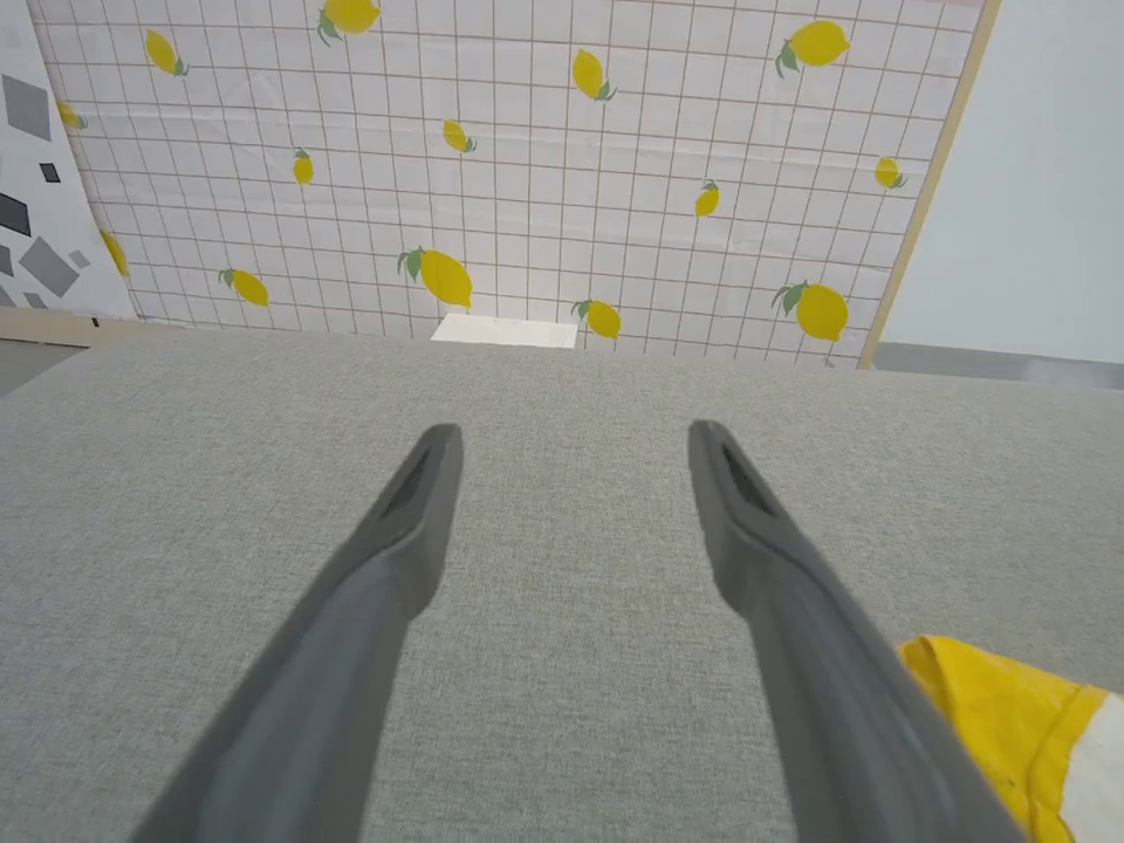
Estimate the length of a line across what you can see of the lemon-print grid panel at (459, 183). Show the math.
True size ≈ 127.3 cm
Opposite edges: (84, 183), (936, 183)
Size in the image = 936 - 84 = 852 px
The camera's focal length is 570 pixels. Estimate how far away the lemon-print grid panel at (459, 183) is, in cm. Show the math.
Depth = focal length * true size / size in the image = 570 * 127.3 / 852 = 85.2 cm
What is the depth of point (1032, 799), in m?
0.159
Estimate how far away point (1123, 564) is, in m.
0.243
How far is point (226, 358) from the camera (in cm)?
38.3
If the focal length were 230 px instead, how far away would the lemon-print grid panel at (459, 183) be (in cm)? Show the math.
Depth = focal length * true size / size in the image = 230 * 127.3 / 852 = 34.4 cm
